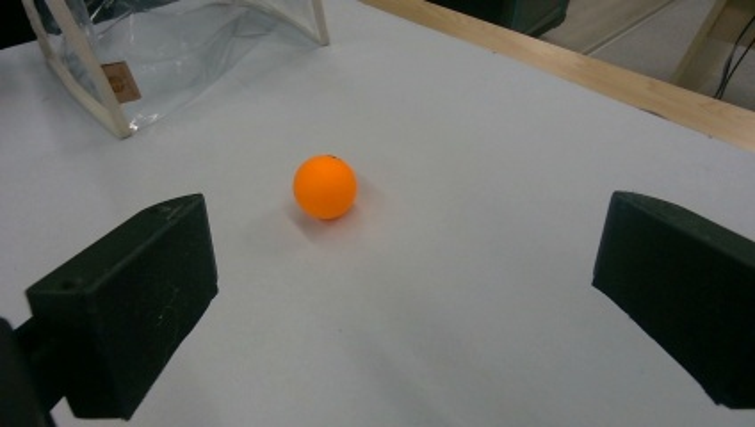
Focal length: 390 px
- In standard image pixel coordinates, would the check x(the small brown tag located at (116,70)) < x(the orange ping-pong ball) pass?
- yes
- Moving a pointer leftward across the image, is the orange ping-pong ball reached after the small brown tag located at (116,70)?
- no
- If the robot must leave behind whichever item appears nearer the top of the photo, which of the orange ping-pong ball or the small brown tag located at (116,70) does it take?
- the orange ping-pong ball
